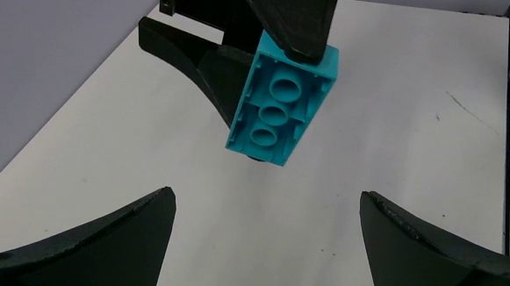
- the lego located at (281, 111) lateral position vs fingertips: right: 6 mm
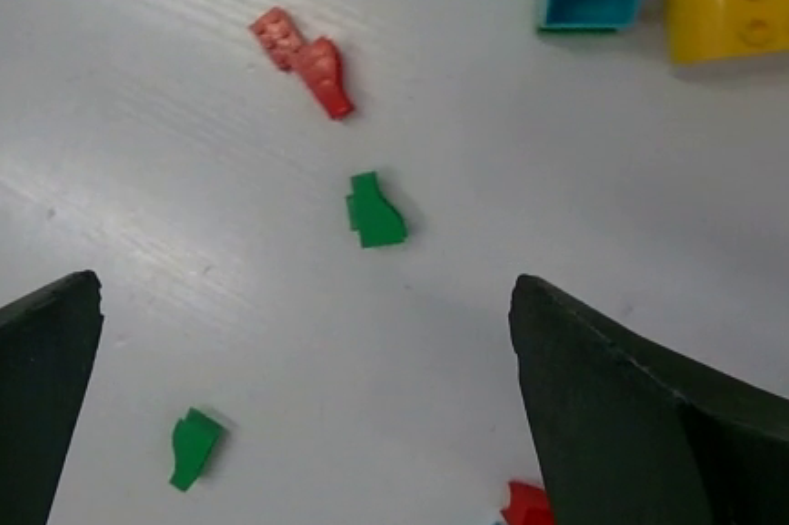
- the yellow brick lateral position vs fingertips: right: 155 mm
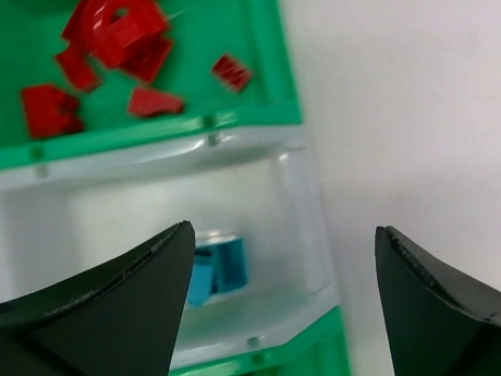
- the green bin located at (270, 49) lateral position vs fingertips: left: 14 mm
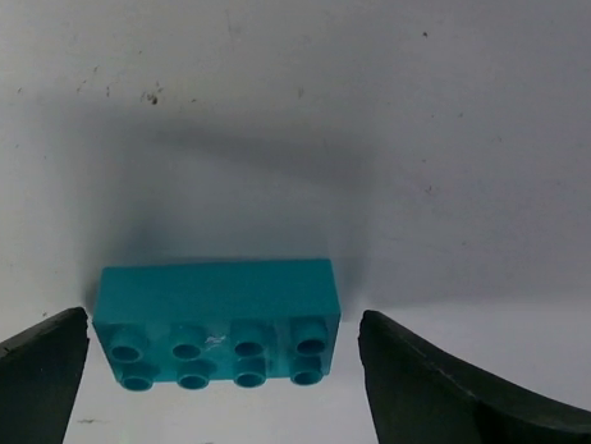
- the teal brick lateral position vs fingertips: left: 1 mm
